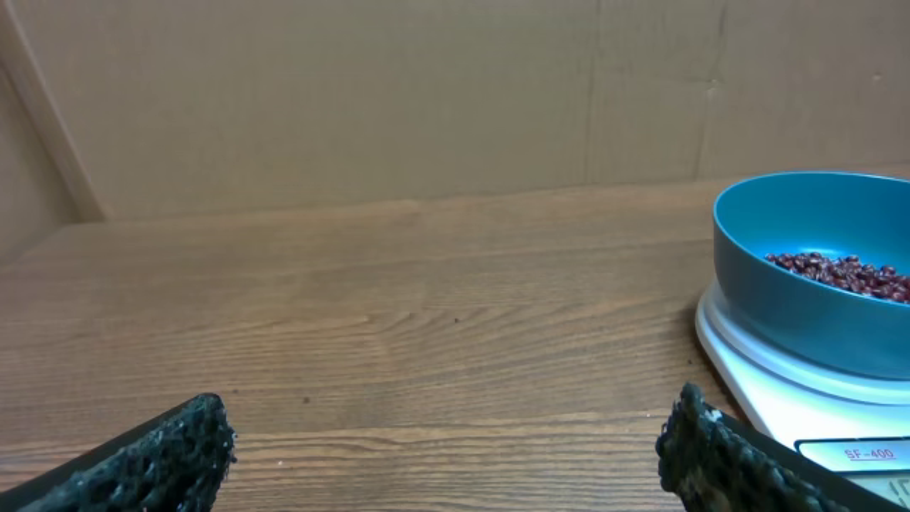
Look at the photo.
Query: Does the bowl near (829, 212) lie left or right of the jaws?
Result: That's right.
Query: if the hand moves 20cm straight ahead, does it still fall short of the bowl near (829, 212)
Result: yes
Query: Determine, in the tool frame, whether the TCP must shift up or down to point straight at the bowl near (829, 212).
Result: It's down.
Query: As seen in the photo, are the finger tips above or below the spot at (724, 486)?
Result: In the photo, the finger tips are above the spot at (724, 486).
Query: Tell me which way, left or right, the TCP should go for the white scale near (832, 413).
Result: Right, judging by the image.
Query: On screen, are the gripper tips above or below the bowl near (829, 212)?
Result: The gripper tips appear below the bowl near (829, 212) in the frame.
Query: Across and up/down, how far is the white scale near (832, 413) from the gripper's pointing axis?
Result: Go 209mm right and 117mm down.
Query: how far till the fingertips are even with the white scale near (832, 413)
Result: Roughly 120mm ahead of the tips.
